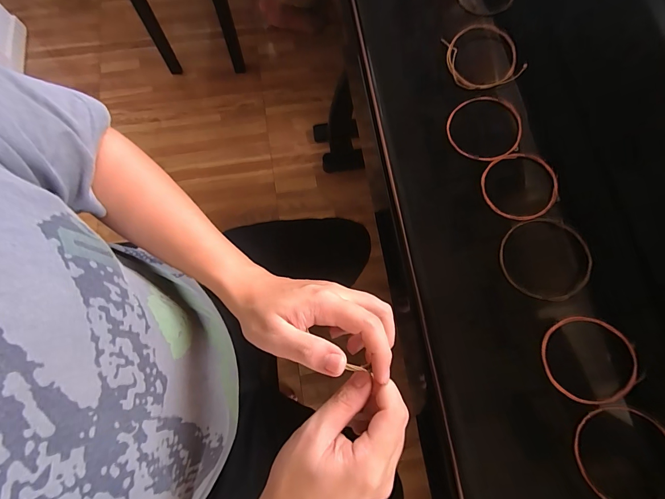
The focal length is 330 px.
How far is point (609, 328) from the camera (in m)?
0.281
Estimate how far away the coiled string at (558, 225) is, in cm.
30.3
